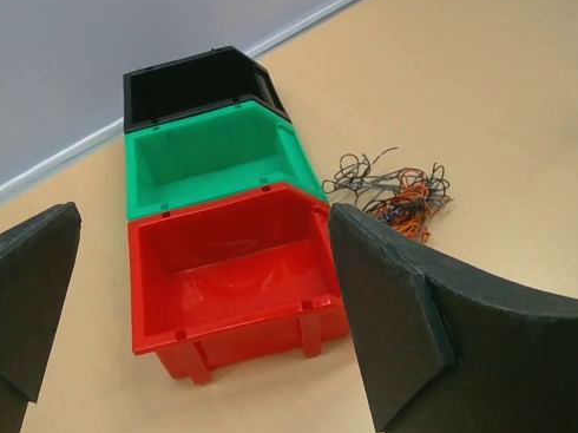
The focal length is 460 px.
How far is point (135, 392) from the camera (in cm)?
37.1
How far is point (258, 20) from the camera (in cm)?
69.7
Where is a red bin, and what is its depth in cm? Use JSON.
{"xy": [234, 281], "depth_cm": 42.4}
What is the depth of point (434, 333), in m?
0.078
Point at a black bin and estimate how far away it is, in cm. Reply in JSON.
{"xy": [182, 89], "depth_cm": 59.3}
